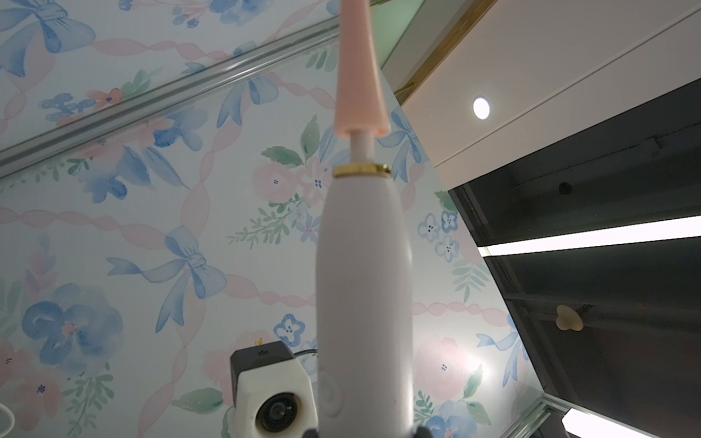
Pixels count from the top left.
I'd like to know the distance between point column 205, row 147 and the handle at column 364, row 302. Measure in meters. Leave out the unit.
0.734
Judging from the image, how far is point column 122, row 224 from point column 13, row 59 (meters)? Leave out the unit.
0.272
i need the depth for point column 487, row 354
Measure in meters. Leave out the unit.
0.819
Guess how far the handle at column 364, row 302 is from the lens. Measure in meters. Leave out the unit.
0.072
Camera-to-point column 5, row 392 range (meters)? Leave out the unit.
0.600
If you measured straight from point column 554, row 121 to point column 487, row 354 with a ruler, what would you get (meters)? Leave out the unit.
1.296
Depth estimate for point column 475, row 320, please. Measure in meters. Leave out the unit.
0.822
